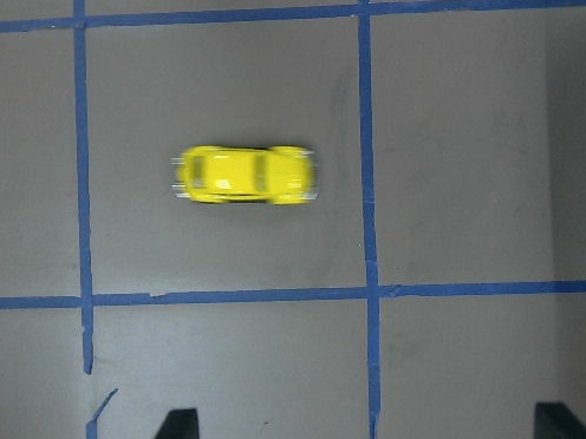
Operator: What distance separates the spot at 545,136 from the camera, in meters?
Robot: 0.45 m
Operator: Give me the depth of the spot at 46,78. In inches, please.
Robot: 19 in
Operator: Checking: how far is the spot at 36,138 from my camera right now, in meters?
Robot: 0.49 m
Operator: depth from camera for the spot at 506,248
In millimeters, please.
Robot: 458 mm
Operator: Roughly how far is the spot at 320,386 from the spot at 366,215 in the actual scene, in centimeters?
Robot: 15 cm
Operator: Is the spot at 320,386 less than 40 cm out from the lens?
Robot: no
